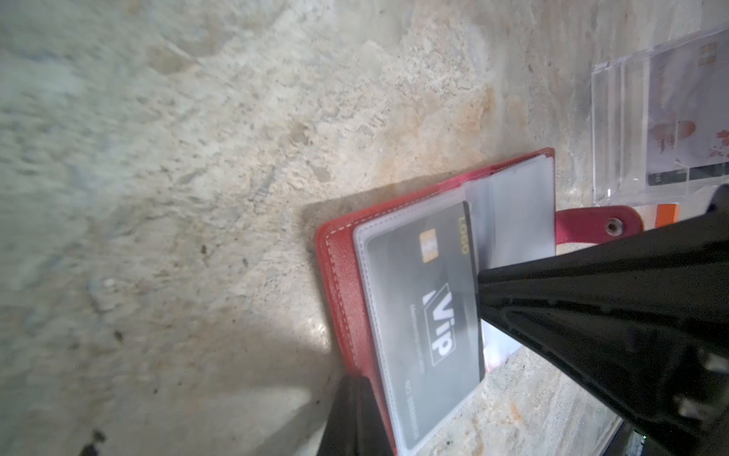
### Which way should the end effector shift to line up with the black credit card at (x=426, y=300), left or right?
right

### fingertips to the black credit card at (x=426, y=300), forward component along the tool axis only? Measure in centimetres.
1.8 centimetres

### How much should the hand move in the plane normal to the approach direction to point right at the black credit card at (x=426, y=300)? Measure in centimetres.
3.0 centimetres right and 2.4 centimetres up

